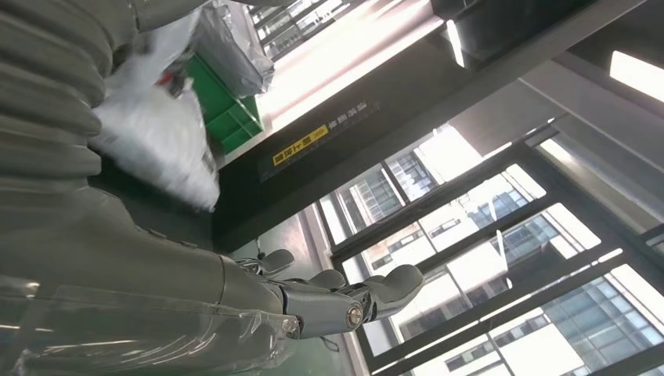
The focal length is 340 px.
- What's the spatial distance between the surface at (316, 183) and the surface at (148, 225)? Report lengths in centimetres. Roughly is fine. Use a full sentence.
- The direct distance between the surface at (316, 183) and the surface at (148, 225) works out to 20 cm.
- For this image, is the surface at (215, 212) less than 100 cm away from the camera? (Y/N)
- Y.
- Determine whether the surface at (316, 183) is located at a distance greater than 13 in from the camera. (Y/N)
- Y.
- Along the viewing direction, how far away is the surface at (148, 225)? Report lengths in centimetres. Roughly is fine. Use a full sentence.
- The z-distance from the camera to the surface at (148, 225) is 37 cm.
